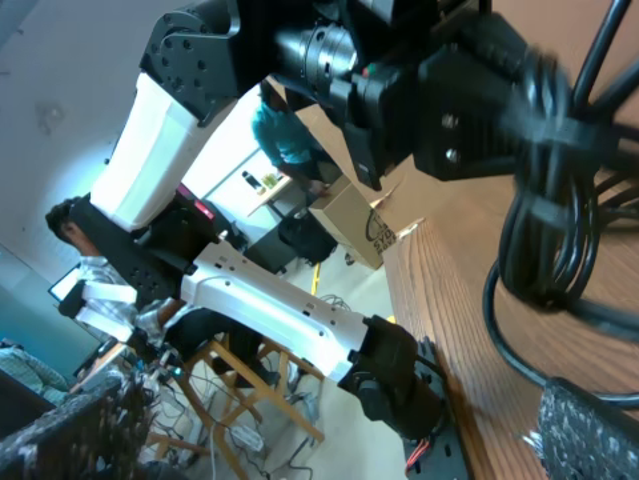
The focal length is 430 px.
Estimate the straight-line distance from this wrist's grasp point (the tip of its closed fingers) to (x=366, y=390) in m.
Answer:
0.360

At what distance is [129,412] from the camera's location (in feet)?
0.290

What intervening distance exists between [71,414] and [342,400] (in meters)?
2.237

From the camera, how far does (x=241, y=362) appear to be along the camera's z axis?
79.26 inches

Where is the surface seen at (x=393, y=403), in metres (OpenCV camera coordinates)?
(0.077, 0.170, 0.446)

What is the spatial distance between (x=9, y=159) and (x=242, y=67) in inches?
184.18

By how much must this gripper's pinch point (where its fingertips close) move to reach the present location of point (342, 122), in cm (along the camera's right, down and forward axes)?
(0.4, -8.9, 10.7)

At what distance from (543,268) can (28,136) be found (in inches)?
186.86

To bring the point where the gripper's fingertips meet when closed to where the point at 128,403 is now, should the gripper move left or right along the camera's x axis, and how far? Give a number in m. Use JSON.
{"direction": "left", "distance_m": 0.044}

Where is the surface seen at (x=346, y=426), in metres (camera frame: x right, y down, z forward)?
(0.130, 0.865, 2.008)

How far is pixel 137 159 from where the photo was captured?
0.371 metres

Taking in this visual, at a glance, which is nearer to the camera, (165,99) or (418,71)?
(418,71)

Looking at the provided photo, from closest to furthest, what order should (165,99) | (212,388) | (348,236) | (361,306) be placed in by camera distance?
1. (165,99)
2. (212,388)
3. (361,306)
4. (348,236)

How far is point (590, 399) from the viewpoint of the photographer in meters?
0.077

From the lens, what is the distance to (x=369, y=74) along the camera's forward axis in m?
0.185

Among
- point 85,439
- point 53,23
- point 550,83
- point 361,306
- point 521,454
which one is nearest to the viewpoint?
point 85,439

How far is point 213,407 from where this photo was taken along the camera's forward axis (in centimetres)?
244.8

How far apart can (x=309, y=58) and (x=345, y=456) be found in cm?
192.3

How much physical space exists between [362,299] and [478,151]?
2746 mm

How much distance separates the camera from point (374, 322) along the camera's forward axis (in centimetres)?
46.4

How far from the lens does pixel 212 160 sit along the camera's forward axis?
3.955 meters

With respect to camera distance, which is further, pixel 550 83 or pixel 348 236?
pixel 348 236

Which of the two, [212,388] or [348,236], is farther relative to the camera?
[348,236]

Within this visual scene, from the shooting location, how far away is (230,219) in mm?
4169

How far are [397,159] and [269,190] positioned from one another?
382.6 cm

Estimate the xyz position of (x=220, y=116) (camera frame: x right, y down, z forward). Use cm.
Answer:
(-7.3, -9.1, 32.5)

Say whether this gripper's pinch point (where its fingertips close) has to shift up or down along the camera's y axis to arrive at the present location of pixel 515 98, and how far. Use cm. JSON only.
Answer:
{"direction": "up", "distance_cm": 9.1}
